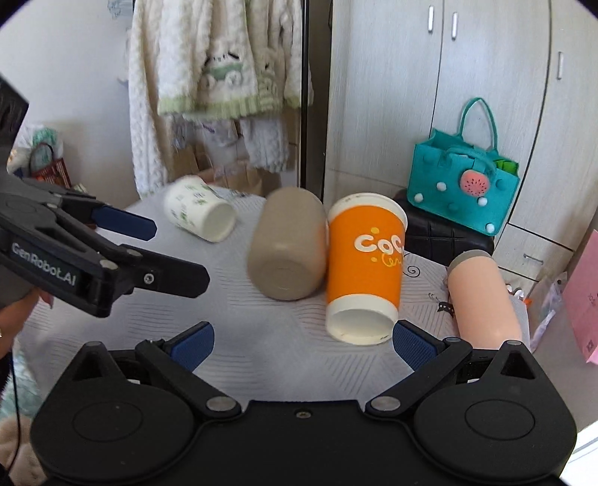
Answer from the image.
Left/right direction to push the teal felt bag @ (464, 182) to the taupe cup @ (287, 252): left.
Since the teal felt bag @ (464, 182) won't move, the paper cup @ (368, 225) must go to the right in the image to meet it.
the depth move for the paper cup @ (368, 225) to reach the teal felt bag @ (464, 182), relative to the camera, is farther
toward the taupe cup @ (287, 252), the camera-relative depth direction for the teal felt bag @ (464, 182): closer
